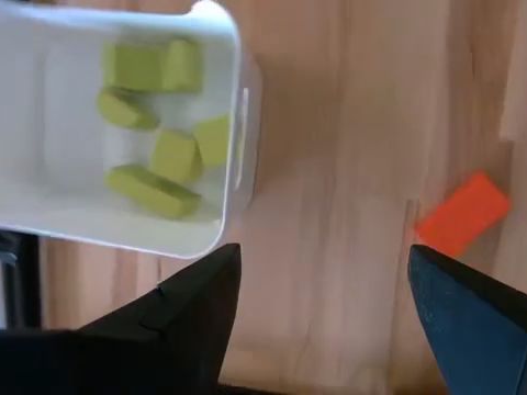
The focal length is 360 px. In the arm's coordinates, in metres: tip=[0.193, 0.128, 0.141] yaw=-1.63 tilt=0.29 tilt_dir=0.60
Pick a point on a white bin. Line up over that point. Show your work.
White bin: pixel (24, 179)
Where the gripper would land: (351, 200)
Error right in the picture: about -0.260 m
Error up in the picture: about 0.015 m
Picture right, in the arm's axes = (cos(yaw), sin(yaw)) = (cos(-1.63), sin(-1.63)) = (-0.059, -0.998)
Picture up, in the arm's axes = (-sin(yaw), cos(yaw)) = (0.998, -0.059)
Move = error right * picture right + error up * picture up = -0.260 * (-0.059, -0.998) + 0.015 * (0.998, -0.059) = (0.030, 0.259) m
Target = tip + move = (0.193, 0.128) + (0.030, 0.259) = (0.223, 0.387) m
Distance to move = sqrt(0.030^2 + 0.259^2) = 0.261 m
Lined up before moving (within 0.02 m)? 0.261 >= 0.02, so no
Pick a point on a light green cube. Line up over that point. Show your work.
Light green cube: pixel (182, 72)
Where the gripper would land: (351, 200)
Error right in the picture: about -0.112 m
Error up in the picture: about 0.088 m
Picture right, in the arm's axes = (cos(yaw), sin(yaw)) = (cos(-1.63), sin(-1.63)) = (-0.059, -0.998)
Picture up, in the arm's axes = (-sin(yaw), cos(yaw)) = (0.998, -0.059)
Move = error right * picture right + error up * picture up = -0.112 * (-0.059, -0.998) + 0.088 * (0.998, -0.059) = (0.094, 0.107) m
Target = tip + move = (0.193, 0.128) + (0.094, 0.107) = (0.287, 0.235) m
Distance to move = sqrt(0.094^2 + 0.107^2) = 0.142 m
Lined up before moving (within 0.02 m)? 0.142 >= 0.02, so no
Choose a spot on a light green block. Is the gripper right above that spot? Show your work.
Light green block: pixel (156, 193)
Where the gripper would land: (351, 200)
Error right in the picture: about -0.134 m
Error up in the picture: about 0.006 m
Picture right, in the arm's axes = (cos(yaw), sin(yaw)) = (cos(-1.63), sin(-1.63)) = (-0.059, -0.998)
Picture up, in the arm's axes = (-sin(yaw), cos(yaw)) = (0.998, -0.059)
Move = error right * picture right + error up * picture up = -0.134 * (-0.059, -0.998) + 0.006 * (0.998, -0.059) = (0.014, 0.133) m
Target = tip + move = (0.193, 0.128) + (0.014, 0.133) = (0.207, 0.261) m
Distance to move = sqrt(0.014^2 + 0.133^2) = 0.134 m
Lined up (within 0.02 m)? 0.134 >= 0.02, so no
